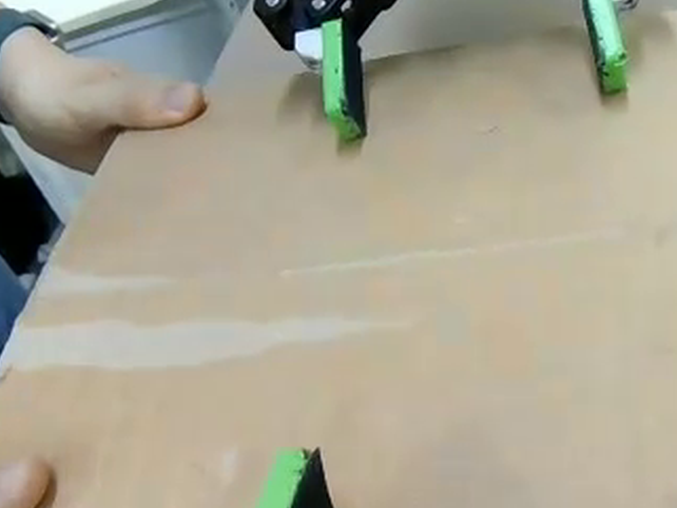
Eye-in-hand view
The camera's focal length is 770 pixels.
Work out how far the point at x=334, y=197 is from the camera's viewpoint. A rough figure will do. About 25 cm
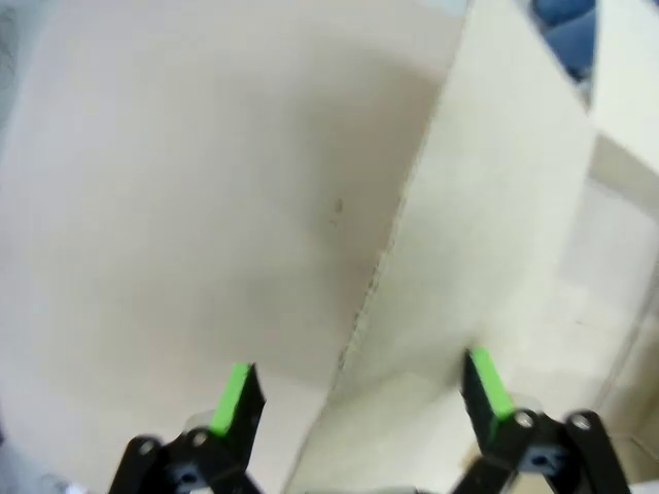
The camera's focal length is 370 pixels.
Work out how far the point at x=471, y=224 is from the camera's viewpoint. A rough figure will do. About 12 cm
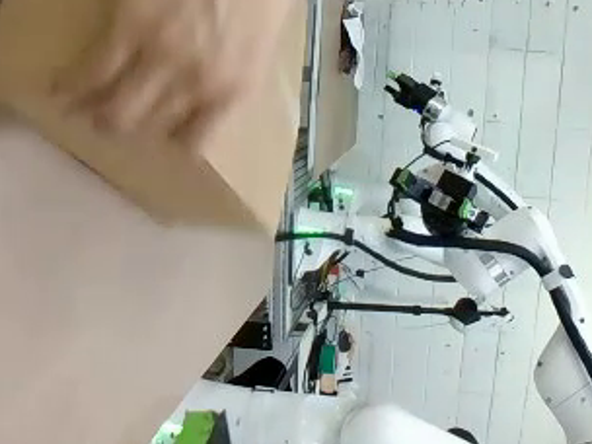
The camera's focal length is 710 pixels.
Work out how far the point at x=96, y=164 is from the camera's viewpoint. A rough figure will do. About 47 cm
